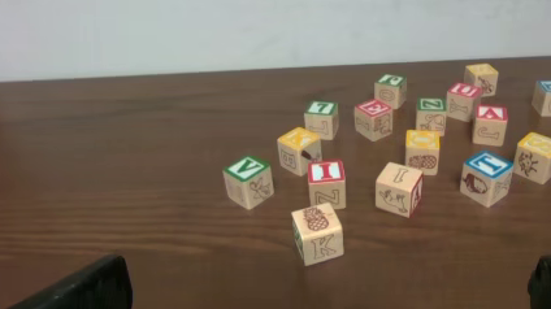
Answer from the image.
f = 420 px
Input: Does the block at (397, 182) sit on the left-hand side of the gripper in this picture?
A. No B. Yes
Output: A
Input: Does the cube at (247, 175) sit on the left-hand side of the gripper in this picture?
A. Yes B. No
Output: A
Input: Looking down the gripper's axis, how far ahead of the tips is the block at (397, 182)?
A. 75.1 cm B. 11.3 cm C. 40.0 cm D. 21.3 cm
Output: D
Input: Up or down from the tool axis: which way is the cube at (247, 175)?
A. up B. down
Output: B
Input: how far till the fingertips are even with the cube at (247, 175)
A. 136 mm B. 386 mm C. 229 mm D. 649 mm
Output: C
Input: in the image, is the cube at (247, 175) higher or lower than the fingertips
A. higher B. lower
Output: A
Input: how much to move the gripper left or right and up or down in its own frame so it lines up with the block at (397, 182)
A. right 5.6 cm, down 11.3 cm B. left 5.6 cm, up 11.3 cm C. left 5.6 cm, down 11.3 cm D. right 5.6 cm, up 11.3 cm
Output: A
